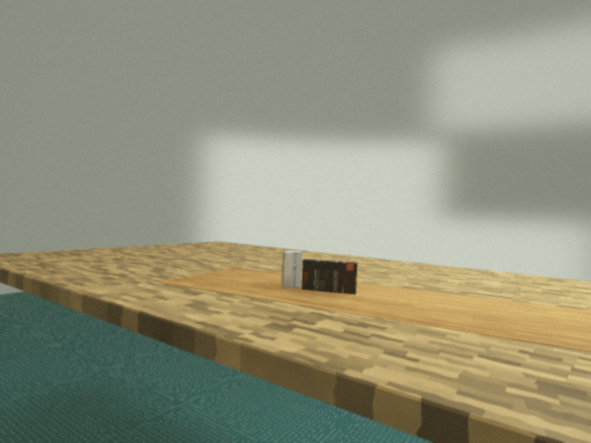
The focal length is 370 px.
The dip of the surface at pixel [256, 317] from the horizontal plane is 0 degrees.
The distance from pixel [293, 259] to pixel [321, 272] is 0.055 meters.
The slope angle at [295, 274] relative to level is 90 degrees.
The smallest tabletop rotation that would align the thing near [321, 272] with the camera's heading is 75 degrees.
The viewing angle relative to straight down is 89 degrees.
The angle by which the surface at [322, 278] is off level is 90 degrees.
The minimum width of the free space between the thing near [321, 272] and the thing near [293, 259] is 0.009 meters.
